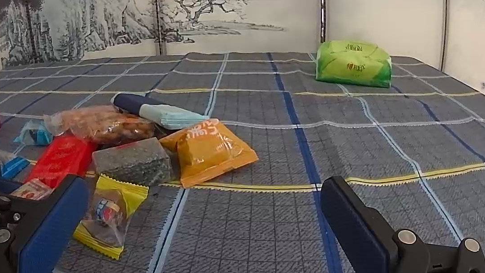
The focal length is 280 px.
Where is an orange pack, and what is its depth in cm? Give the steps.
Location: (208, 151)
Edge pixels: (198, 124), (219, 175)
Size in the image = √((219 - 198)² + (175 - 124)²) = 55 px
True size ≈ 4.7 cm
Depth = focal length × true size / size in the image = 280 × 4.7 / 55 = 23.9 cm
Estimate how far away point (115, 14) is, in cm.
83.3
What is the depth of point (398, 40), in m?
0.712
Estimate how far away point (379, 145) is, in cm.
24.3
